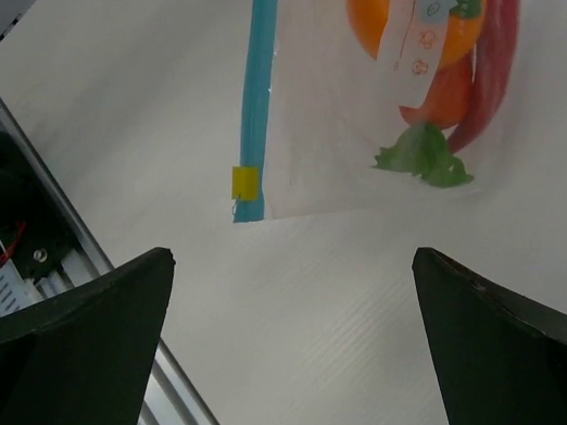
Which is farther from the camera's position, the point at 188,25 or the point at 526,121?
the point at 188,25

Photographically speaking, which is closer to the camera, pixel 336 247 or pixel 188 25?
pixel 336 247

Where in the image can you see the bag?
(325, 120)

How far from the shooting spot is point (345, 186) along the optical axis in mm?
348

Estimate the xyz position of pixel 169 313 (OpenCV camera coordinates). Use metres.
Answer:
(-0.102, 0.091, 0.392)

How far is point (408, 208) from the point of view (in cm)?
33.0

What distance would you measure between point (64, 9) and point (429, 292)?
1.968 feet

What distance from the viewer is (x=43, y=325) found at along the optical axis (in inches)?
3.29

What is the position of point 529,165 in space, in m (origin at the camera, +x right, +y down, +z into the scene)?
(0.182, -0.034, 0.303)

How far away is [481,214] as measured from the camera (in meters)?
0.309

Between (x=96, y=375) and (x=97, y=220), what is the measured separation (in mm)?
384

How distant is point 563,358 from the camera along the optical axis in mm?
66

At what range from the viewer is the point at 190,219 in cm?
40.5

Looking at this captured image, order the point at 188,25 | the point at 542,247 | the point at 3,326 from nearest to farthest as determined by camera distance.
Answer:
the point at 3,326, the point at 542,247, the point at 188,25

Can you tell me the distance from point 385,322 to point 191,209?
0.204m

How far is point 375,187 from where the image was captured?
13.46 inches

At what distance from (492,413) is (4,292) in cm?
51.3

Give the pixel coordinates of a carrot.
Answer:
(439, 98)

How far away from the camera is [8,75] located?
1.831 feet

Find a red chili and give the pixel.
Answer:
[496,44]
